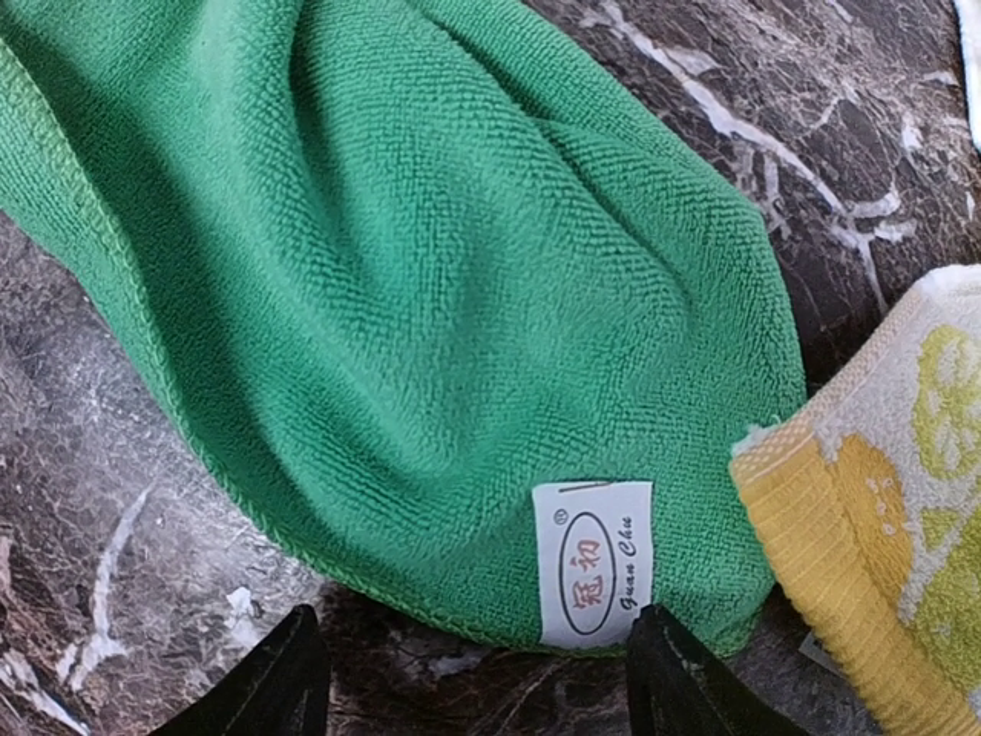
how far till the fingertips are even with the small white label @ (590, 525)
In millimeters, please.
13 mm.

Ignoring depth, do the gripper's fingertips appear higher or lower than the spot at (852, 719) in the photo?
Higher.

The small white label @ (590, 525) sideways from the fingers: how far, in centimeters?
2.2 cm right.

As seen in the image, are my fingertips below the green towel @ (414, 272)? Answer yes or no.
Yes.

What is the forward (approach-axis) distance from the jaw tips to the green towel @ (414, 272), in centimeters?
2.3 cm.

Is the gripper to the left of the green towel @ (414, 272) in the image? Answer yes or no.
No.

